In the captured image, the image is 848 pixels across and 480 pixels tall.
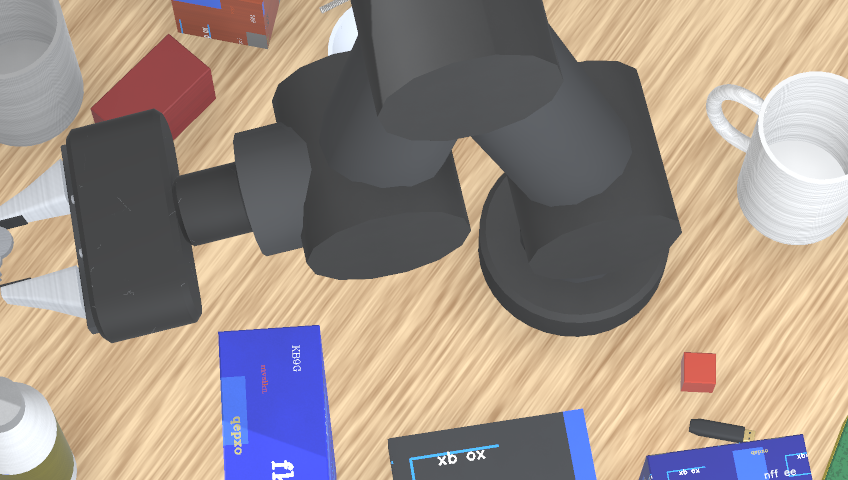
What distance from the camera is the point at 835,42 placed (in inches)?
63.08

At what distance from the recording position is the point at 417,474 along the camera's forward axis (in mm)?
1470

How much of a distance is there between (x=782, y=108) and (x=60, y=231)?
1.554ft

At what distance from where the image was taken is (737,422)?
150.5 cm

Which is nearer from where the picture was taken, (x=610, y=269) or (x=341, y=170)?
(x=341, y=170)

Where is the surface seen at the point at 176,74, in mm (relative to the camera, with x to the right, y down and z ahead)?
(-160, -107, 1539)

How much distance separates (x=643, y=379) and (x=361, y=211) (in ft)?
1.016

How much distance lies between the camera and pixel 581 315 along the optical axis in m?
1.494

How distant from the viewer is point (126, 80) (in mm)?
1537

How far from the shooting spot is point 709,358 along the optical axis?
59.03 inches

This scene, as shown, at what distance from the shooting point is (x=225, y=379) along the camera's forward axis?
122.5 cm

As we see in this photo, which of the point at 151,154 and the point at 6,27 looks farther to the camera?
the point at 6,27

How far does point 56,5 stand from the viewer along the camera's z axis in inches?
58.80

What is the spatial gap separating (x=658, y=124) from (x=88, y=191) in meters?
0.424

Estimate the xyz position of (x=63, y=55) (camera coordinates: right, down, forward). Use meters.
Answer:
(-0.229, -0.117, 1.508)

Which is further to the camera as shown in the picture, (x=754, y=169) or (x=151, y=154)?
(x=754, y=169)
